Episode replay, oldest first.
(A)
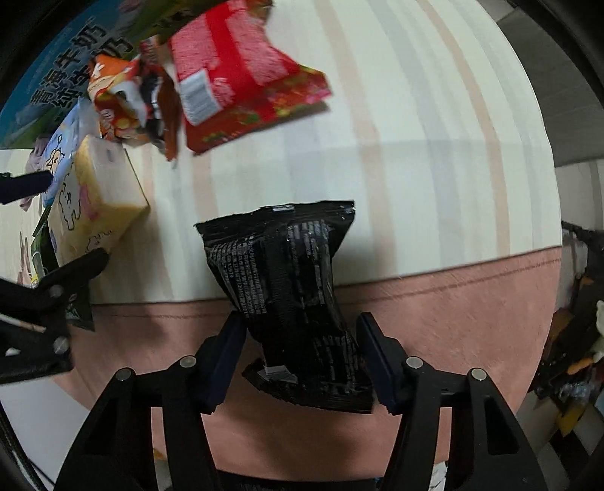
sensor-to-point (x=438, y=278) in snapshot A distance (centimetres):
9.8
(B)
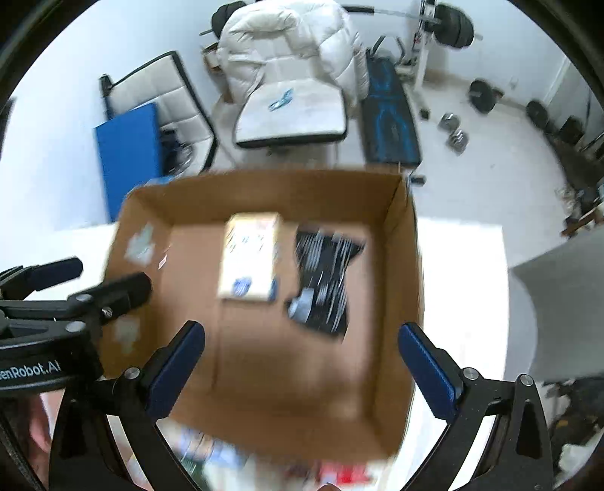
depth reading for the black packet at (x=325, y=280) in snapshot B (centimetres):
21.1
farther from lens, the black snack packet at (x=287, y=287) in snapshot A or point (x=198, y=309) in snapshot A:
point (x=198, y=309) in snapshot A
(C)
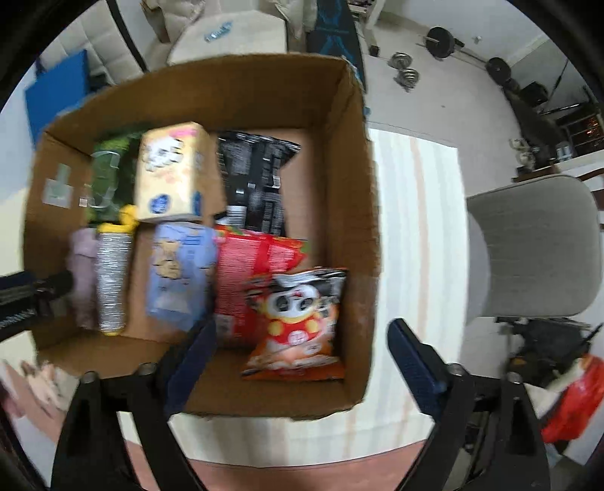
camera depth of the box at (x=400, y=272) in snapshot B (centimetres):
17.8
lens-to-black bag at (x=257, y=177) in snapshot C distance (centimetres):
18.6
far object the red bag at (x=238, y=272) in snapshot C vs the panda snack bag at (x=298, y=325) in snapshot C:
red bag
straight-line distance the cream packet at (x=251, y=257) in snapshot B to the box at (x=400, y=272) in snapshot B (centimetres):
13.2
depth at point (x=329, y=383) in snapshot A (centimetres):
9.4
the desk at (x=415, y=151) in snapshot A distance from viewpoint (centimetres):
9.0
